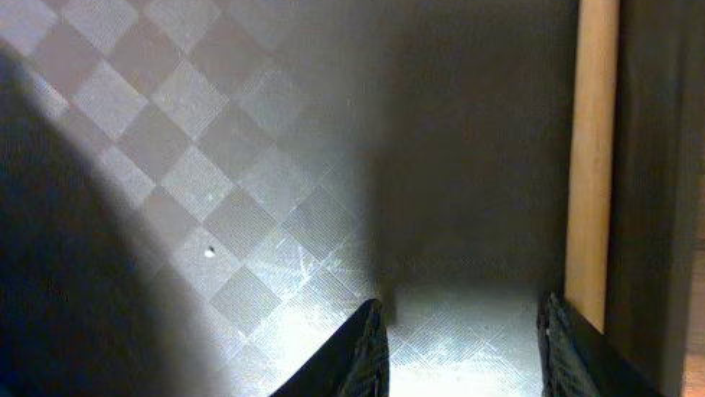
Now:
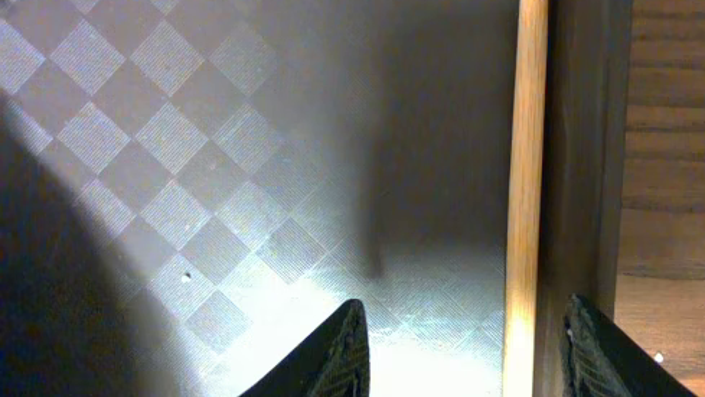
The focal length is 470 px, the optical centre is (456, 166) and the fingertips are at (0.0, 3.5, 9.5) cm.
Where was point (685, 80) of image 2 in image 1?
out of view
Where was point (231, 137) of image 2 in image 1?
[253, 98]
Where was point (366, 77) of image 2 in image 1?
[400, 27]
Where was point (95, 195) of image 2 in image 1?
[114, 163]
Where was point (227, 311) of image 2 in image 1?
[253, 288]
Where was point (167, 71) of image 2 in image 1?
[183, 25]
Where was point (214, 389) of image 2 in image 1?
[241, 372]
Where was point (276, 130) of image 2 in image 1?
[300, 89]
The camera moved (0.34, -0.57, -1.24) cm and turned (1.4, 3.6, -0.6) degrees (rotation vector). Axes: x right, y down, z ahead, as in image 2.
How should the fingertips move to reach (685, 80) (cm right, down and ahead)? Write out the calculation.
Same point in image 1: out of view, so can't triangulate
Estimated depth: about 10.9 cm
Right of the camera = (x - centre x) * depth / focal length = (685 - 456) * 10.9 / 470 = 5.3 cm
Down from the camera = (y - centre y) * depth / focal length = (80 - 166) * 10.9 / 470 = -2.0 cm
Offset = (right, down, depth) - fingertips = (5.3, -2.0, 10.9) - (0.0, 3.5, 9.5) = (5.3, -5.5, 1.4) cm
Between the fingers? no
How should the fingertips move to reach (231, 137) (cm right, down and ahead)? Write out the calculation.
Same point in image 1: (253, 98)
Lens distortion: small
Corrected for the turn = (253, 98) rotated by (-1.4, -3.6, 0.6) degrees = (218, 106)
Parallax in y = 106 - 137 = -31 px
Pixels from centre = 106 - 166 = -60 px
Depth = (focal length * move down - pixels from centre * move ahead) / parallax = (470 * (-0.57) - (-60) * (-1.24)) / (-31) = (-267.9 - 74.4) / (-31) = -342.3 / (-31) = 11.0 cm
Right of the camera = (x - centre x) * depth / focal length = (231 - 456) * 11.0 / 470 = -5.3 cm
Down from the camera = (y - centre y) * depth / focal length = (137 - 166) * 11.0 / 470 = -0.7 cm
Offset = (right, down, depth) - fingertips = (-5.3, -0.7, 11.0) - (0.0, 3.5, 9.5) = (-5.3, -4.2, 1.5) cm
Between the fingers? no
